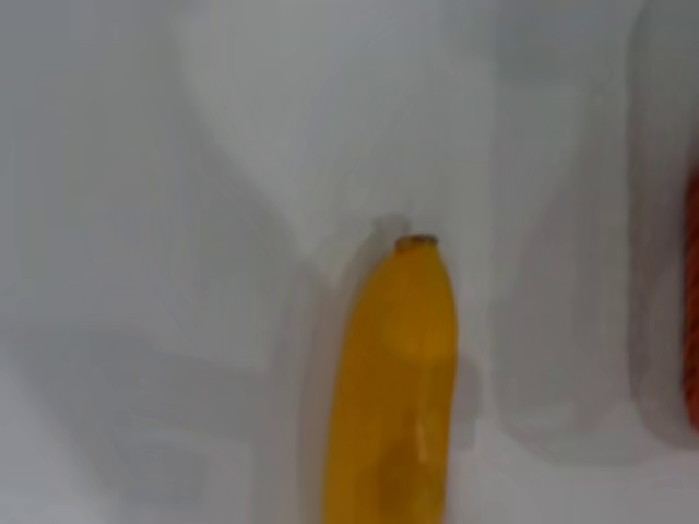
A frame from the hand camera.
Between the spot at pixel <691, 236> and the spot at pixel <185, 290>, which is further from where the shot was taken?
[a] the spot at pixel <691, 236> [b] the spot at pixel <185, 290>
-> a
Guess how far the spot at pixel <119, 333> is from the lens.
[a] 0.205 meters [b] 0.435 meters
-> a
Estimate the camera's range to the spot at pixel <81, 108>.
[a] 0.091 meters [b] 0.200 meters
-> b
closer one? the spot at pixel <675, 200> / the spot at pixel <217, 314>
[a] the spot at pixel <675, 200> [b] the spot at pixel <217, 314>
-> b
